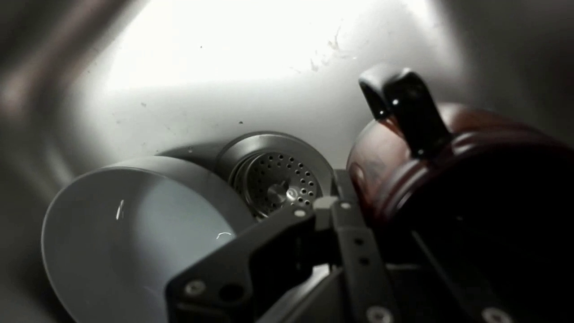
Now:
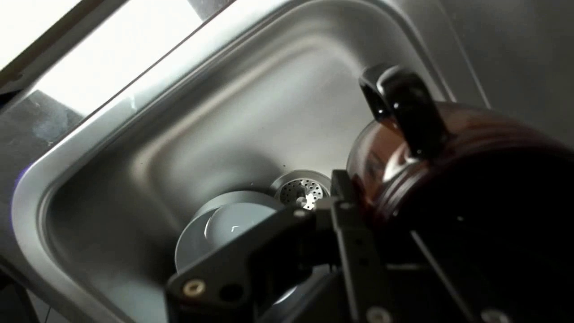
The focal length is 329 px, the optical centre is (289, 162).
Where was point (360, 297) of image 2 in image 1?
on the gripper
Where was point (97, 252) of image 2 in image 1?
out of view
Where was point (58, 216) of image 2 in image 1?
out of view
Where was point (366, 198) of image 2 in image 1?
on the gripper
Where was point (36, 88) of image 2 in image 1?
out of view
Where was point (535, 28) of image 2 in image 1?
out of view
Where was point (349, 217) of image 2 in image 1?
on the gripper
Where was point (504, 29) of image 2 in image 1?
out of view
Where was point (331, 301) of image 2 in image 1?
on the gripper
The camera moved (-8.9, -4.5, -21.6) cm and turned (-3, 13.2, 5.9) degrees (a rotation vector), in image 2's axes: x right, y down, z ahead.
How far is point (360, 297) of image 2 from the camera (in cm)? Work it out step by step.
In image 1: it moves with the camera, so can't triangulate
Depth ≈ 7.4 cm
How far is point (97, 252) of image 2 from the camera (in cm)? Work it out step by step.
In image 1: out of view, so can't triangulate
Depth ≈ 39.1 cm
